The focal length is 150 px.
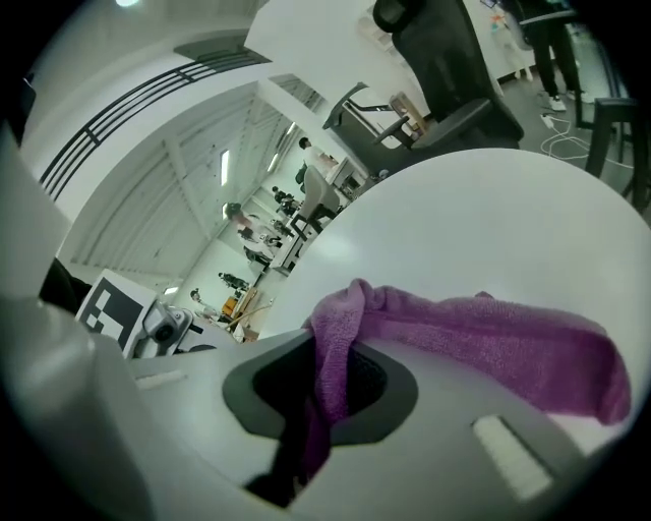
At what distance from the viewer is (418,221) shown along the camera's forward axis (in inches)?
5.29

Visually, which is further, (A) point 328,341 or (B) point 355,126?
(B) point 355,126

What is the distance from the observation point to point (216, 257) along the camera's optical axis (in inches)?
163.81

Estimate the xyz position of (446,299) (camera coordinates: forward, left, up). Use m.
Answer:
(0.080, -0.075, -0.028)

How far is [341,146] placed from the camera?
78.62 inches

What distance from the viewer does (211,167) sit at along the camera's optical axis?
97.52 inches

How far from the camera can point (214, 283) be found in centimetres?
406.7

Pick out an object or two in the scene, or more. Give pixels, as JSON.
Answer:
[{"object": "cloth", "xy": [457, 341]}]

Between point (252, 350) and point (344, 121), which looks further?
point (344, 121)

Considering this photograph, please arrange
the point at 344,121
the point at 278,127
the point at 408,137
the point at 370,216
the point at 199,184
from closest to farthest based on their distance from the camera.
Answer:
the point at 370,216
the point at 408,137
the point at 344,121
the point at 199,184
the point at 278,127

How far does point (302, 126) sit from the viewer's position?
191.1 cm

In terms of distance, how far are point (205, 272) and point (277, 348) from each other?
17.572ft

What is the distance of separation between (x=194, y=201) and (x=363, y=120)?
366.1 centimetres

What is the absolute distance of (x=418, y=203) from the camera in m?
0.145

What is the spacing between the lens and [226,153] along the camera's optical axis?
2.244m

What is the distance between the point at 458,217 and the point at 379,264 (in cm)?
8.3

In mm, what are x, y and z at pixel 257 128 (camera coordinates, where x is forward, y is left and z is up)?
(2736, 1540, 2868)

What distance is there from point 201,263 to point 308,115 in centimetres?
473.2
